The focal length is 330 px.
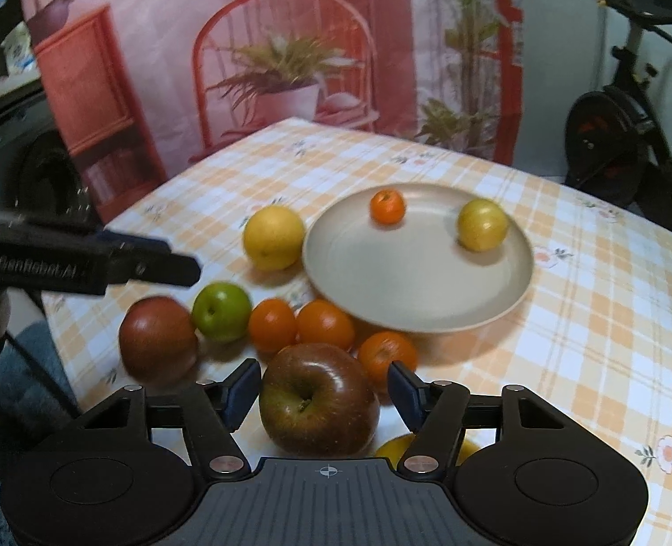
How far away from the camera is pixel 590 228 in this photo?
29.8 cm

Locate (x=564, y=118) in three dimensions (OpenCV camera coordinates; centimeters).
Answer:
(104.6, -72.0, 111.8)

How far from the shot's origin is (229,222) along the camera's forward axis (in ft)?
1.215

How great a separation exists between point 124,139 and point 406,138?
0.702 m

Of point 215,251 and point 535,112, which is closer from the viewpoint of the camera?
point 215,251

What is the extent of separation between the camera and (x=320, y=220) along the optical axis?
30.5 cm

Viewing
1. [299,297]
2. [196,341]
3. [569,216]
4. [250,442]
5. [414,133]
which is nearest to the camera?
[250,442]

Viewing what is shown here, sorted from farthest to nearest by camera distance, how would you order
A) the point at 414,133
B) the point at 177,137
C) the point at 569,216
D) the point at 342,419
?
the point at 414,133 > the point at 177,137 > the point at 569,216 > the point at 342,419

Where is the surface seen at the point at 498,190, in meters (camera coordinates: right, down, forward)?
(0.202, -0.104, 0.367)

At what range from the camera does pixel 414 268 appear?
0.903ft

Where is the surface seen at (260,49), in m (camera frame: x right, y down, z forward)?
(-0.155, -0.477, 0.571)

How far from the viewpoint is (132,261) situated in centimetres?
13.6

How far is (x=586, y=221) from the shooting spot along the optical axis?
307mm

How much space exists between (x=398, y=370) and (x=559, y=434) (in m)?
0.069

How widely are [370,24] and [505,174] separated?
49.6 cm

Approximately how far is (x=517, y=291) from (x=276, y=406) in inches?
7.49

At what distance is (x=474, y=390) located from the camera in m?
0.191

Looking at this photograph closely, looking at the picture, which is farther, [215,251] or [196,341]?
[215,251]

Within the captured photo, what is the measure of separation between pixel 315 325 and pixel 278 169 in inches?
12.43

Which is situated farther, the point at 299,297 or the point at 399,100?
the point at 399,100

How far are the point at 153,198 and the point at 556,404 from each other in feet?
1.848

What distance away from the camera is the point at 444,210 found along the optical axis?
1.061ft

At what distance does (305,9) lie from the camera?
0.535 m
